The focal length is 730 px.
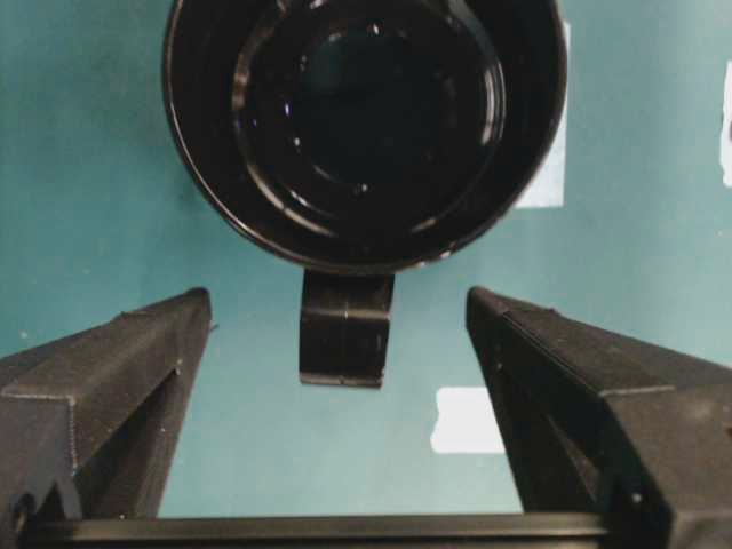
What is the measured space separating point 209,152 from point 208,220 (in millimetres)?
56

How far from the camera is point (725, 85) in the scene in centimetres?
19.1

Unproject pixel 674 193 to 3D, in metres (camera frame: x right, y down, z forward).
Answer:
(0.086, -0.020, 0.193)

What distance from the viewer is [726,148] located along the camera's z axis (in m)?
0.192

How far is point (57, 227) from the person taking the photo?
20.3 centimetres

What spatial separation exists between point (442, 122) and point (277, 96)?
41 mm

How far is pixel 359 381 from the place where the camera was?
132 millimetres

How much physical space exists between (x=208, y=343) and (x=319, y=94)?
0.074m

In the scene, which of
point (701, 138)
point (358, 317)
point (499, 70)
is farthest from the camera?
point (701, 138)

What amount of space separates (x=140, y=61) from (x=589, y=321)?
5.56 inches

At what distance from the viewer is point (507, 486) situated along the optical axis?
0.200 m

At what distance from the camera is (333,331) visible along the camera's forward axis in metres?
0.131

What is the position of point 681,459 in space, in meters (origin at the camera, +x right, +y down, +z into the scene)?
(0.035, 0.020, 0.077)

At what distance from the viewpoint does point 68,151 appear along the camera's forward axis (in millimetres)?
201

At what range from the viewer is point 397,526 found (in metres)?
0.076

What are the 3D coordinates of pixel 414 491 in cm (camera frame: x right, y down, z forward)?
(1.7, 6.1, 20.1)

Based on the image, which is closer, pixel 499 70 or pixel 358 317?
pixel 358 317

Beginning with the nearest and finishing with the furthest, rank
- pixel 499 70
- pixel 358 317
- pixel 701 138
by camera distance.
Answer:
1. pixel 358 317
2. pixel 499 70
3. pixel 701 138

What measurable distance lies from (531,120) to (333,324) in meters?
0.056

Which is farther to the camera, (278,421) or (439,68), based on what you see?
(278,421)

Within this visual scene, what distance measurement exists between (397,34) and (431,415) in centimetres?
10.1

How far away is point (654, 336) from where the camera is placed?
196 millimetres

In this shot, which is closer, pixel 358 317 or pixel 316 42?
pixel 358 317
